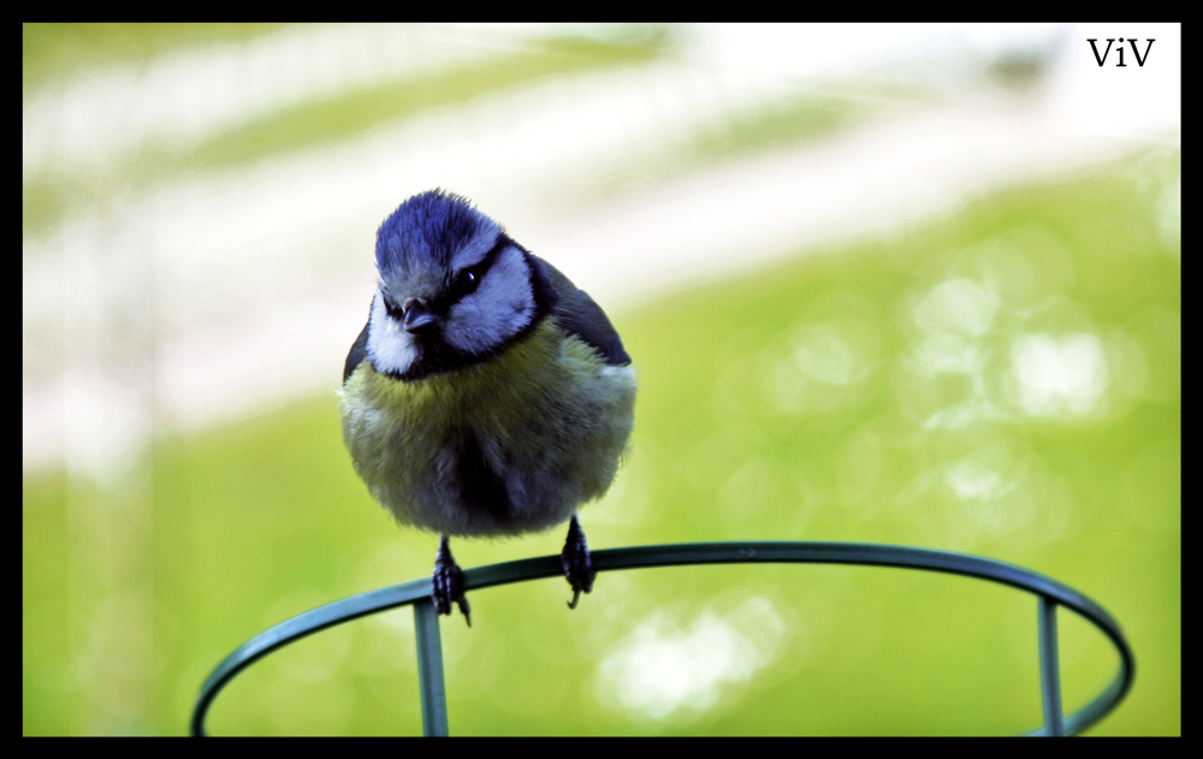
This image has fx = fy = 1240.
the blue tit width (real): 2.5 inches
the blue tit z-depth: 10.5 inches
